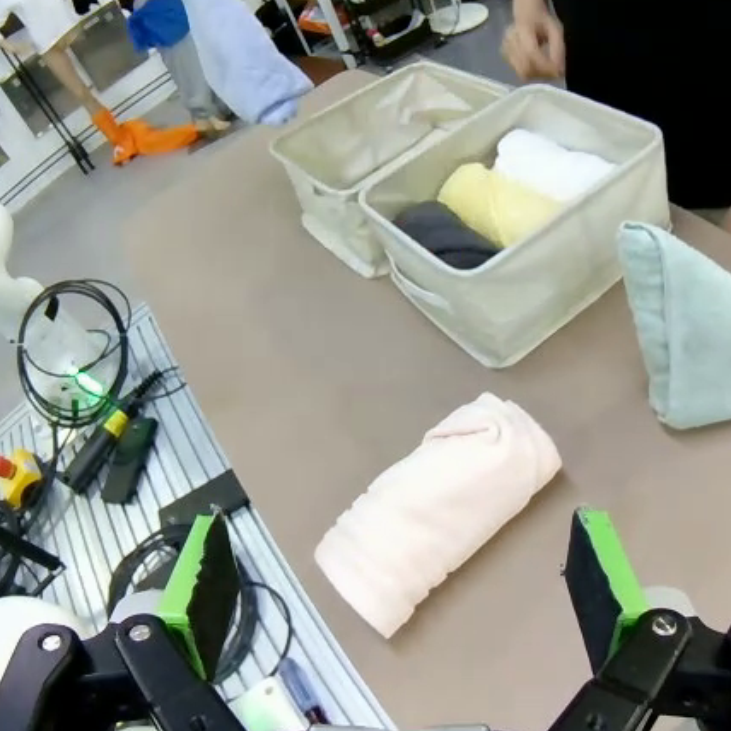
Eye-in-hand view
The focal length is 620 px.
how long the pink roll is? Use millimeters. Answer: Roughly 215 mm.
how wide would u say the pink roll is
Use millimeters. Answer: Roughly 98 mm.
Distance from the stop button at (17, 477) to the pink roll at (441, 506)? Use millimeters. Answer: Roughly 807 mm.
